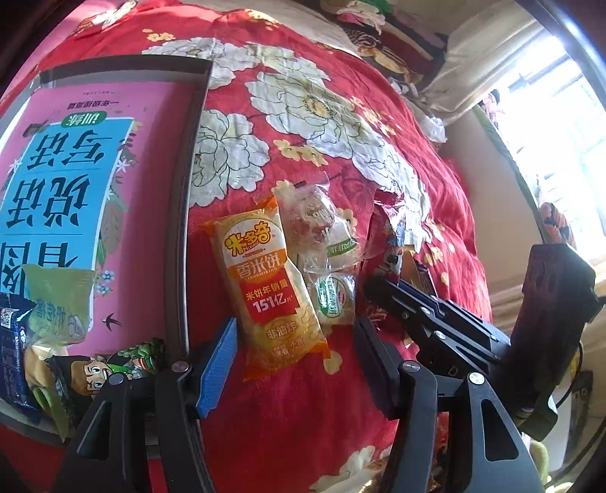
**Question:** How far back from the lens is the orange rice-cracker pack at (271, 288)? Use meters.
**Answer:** approximately 0.118 meters

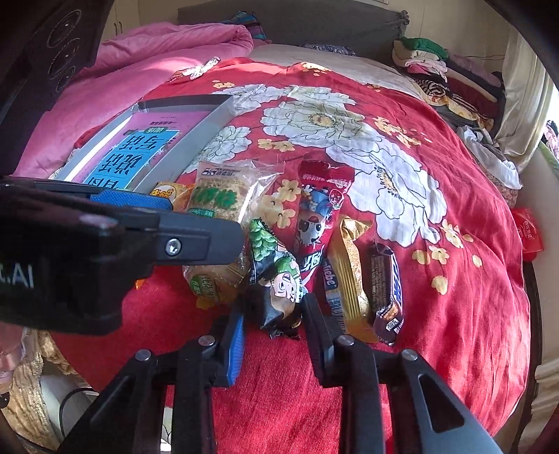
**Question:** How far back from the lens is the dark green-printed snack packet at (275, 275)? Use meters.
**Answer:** approximately 0.102 meters

